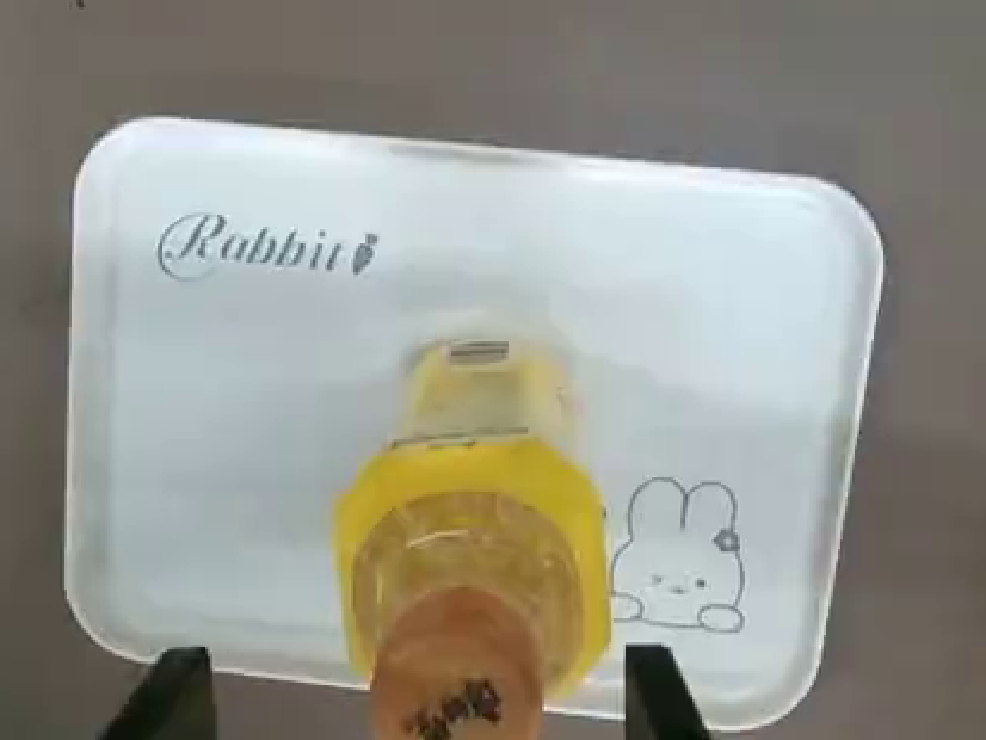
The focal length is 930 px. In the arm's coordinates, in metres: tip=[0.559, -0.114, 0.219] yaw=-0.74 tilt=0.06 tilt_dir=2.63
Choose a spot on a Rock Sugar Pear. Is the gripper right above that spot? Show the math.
Rock Sugar Pear: at (471, 569)
Spot straight below the gripper: (425, 669)
Offset right in the picture ≈ 0.007 m
Offset up in the picture ≈ 0.010 m
Picture right, in the arm's axes = (cos(yaw), sin(yaw)) = (cos(-0.74), sin(-0.74)) = (0.738, -0.674)
Picture up, in the arm's axes = (-sin(yaw), cos(yaw)) = (0.674, 0.738)
Move = offset right · picture right + offset up · picture up = 0.007 · (0.738, -0.674) + 0.010 · (0.674, 0.738) = (0.012, 0.003) m
Target = tip + move = (0.559, -0.114) + (0.012, 0.003) = (0.571, -0.111) m
Distance to move = √(0.012² + 0.003²) = 0.012 m
Lined up (within 0.02 m)? 0.012 < 0.02, so yes
